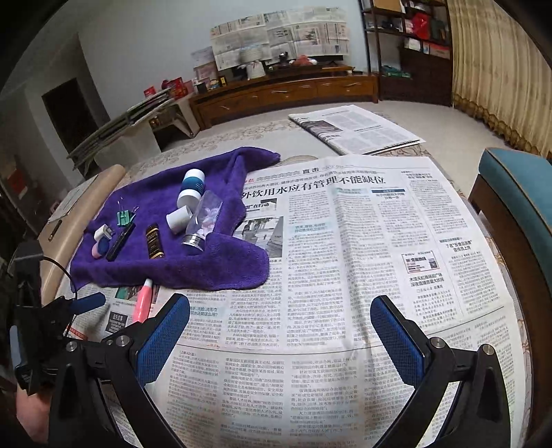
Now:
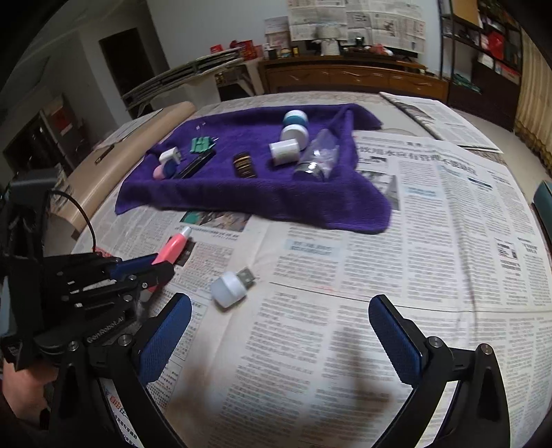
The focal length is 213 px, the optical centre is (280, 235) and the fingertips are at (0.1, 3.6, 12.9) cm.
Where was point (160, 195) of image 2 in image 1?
[97, 276]
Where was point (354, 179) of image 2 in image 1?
[223, 244]
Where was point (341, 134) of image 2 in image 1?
[225, 190]
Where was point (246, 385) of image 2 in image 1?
[174, 422]
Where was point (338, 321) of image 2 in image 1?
[226, 371]
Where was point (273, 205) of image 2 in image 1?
[168, 278]
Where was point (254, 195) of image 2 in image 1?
[154, 272]
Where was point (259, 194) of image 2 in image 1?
[157, 271]
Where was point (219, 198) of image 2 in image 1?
[134, 276]
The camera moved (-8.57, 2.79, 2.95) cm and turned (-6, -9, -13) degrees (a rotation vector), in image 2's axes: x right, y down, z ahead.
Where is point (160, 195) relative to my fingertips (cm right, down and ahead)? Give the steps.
Same point in image 1: (97, 276)
Lens distortion: too large to triangulate
Estimated depth ≈ 24.0 cm
Right of the camera ≈ -15.5 cm
Down from the camera ≈ -5.2 cm
Offset = (right, down, depth) − fingertips = (-15.5, -5.2, 24.0) − (0.1, 3.6, 12.9) = (-15.6, -8.8, 11.1) cm
Between the fingers? no
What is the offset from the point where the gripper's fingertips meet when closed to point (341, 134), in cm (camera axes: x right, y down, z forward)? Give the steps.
Same point in image 1: (225, 190)
Lens distortion: too large to triangulate
Estimated depth ≈ 23.0 cm
Right of the camera ≈ 7.5 cm
Down from the camera ≈ -12.2 cm
Offset = (right, down, depth) − fingertips = (7.5, -12.2, 23.0) − (0.1, 3.6, 12.9) = (7.4, -15.8, 10.1) cm
Between the fingers? no
